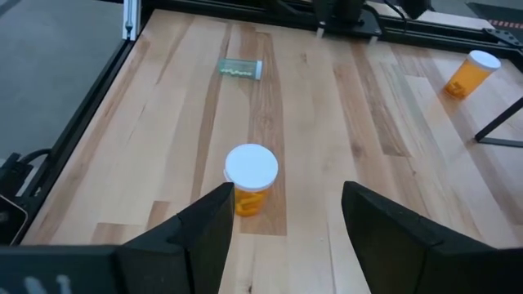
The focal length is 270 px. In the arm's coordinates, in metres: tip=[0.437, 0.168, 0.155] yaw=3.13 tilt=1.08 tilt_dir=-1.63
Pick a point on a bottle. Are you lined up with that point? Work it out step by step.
Bottle: pixel (251, 184)
Spot straight below the gripper: (261, 289)
Error right in the image ≈ -0.014 m
Error up in the image ≈ 0.062 m
Image right, in the arm's axes = (cos(yaw), sin(yaw)) = (cos(3.13), sin(3.13)) = (-1.000, 0.012)
Image up, in the arm's axes = (-sin(yaw), cos(yaw)) = (-0.012, -1.000)
Move = error right * image right + error up * image up = -0.014 * (-1.000, 0.012) + 0.062 * (-0.012, -1.000) = (0.013, -0.062) m
Goal = tip + move = (0.437, 0.168) + (0.013, -0.062) = (0.450, 0.106) m
Distance to move = sqrt(0.013^2 + (-0.062)^2) = 0.063 m
Lined up (within 0.02 m)? 0.063 >= 0.02, so no
